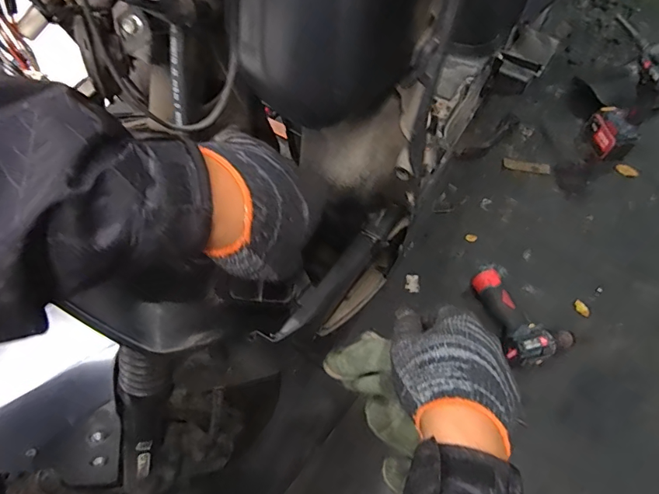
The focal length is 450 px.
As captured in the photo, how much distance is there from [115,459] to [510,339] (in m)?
0.672

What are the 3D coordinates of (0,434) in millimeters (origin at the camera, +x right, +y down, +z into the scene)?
(-301, 172, 421)

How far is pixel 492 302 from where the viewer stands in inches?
34.32

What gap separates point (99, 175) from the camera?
0.637 ft

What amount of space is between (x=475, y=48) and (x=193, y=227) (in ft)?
2.231

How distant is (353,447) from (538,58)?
2.435ft

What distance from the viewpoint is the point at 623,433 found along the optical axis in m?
0.809

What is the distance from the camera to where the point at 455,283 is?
95.8 centimetres

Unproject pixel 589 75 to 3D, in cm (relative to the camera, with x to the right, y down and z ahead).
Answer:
(74.6, -49.2, 124.9)

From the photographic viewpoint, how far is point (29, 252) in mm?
185

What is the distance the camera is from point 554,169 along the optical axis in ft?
3.521

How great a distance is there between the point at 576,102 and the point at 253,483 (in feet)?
3.994

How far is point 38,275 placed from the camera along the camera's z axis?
19.5cm

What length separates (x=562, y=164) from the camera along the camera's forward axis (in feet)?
3.548

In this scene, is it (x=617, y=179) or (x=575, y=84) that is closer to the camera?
(x=617, y=179)

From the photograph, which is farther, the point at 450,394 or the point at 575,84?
the point at 575,84

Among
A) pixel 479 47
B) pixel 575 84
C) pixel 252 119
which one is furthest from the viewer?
pixel 575 84

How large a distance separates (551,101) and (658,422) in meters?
0.830

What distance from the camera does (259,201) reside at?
249 millimetres

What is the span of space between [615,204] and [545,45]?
479mm

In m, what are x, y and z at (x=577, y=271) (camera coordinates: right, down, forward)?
(0.545, 0.054, 0.965)

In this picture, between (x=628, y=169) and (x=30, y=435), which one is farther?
(x=628, y=169)

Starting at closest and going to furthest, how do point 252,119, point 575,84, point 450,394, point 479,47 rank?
point 450,394
point 252,119
point 479,47
point 575,84
